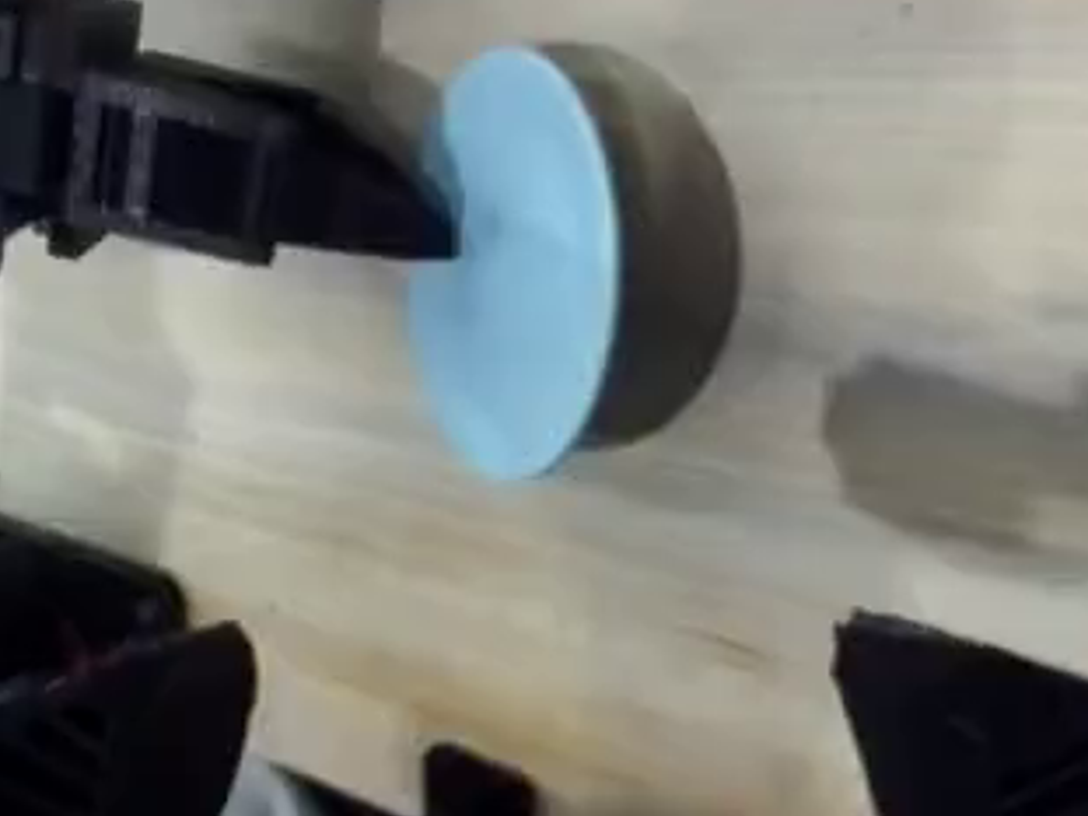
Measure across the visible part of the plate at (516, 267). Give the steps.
True size ≈ 11.2 cm
Edges: (516, 47), (516, 478)
Apparent size = 478 - 47 = 431 px
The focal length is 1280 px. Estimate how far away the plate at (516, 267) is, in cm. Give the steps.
Distance = focal length · true size / apparent size = 1280 · 11.2 / 431 = 33.3 cm
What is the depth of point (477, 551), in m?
0.423
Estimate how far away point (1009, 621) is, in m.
0.329
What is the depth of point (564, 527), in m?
0.400
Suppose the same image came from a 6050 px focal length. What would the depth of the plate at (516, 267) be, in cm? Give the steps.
Distance = focal length · true size / apparent size = 6050 · 11.2 / 431 = 157.2 cm
